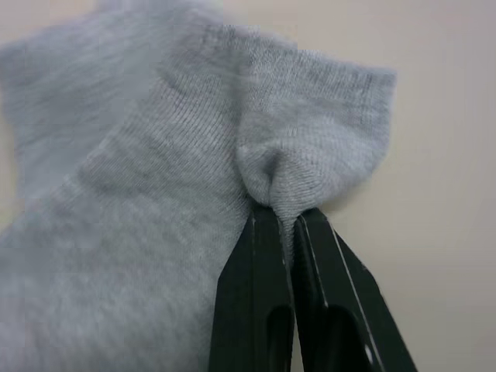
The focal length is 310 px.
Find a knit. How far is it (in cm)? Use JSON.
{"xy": [155, 201], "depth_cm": 8.9}
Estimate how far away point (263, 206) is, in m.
0.082
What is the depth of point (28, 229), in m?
0.085
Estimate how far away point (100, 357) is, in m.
0.073
